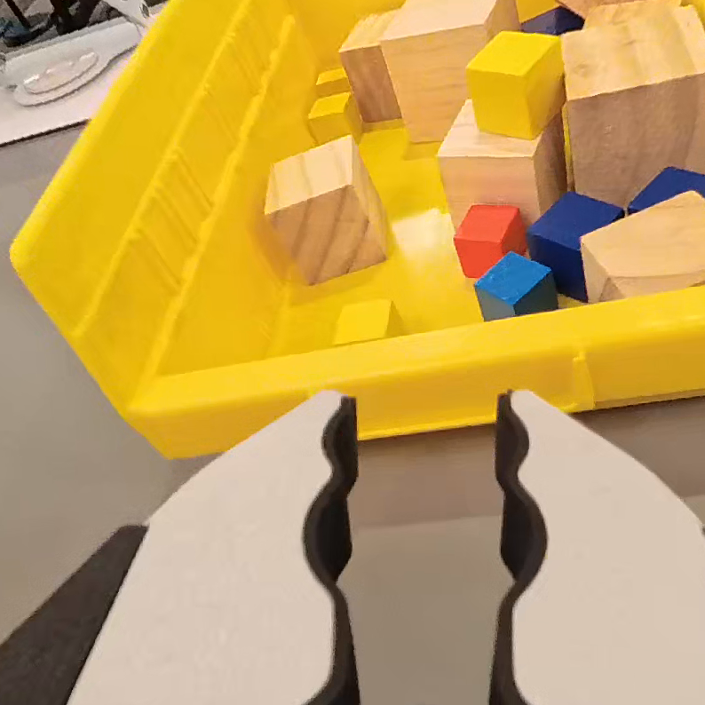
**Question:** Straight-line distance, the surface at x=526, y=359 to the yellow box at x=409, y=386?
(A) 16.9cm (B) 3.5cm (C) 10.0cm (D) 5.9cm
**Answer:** (B)

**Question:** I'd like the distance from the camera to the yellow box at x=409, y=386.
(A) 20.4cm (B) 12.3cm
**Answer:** (A)

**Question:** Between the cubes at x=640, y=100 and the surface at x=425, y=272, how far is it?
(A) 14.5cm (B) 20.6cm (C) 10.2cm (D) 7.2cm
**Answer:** (C)

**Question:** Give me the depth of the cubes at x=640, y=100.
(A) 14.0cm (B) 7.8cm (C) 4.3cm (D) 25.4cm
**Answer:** (D)

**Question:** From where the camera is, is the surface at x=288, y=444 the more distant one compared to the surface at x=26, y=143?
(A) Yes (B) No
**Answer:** (B)

